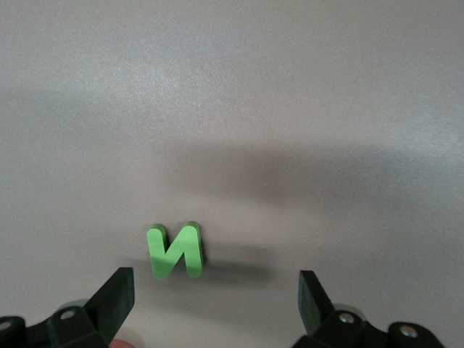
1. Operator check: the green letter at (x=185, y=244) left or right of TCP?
Left, judging by the image.
